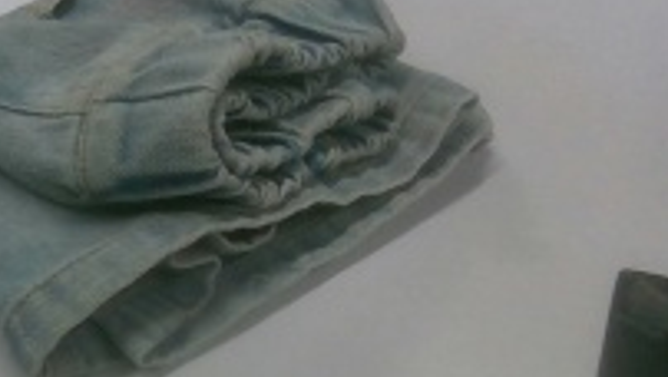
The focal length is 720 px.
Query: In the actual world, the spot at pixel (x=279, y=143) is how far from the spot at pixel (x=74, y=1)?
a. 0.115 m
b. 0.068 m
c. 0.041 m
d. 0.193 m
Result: a
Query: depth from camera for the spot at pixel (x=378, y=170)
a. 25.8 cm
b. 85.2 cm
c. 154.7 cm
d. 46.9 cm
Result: a
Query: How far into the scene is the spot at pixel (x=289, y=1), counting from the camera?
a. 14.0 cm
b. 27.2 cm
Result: b
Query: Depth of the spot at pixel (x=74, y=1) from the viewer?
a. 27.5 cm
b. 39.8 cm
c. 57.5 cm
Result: a
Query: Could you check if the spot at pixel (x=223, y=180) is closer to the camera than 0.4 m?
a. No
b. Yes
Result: b
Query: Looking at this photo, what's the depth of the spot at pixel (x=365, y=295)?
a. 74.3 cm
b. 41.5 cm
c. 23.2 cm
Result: c
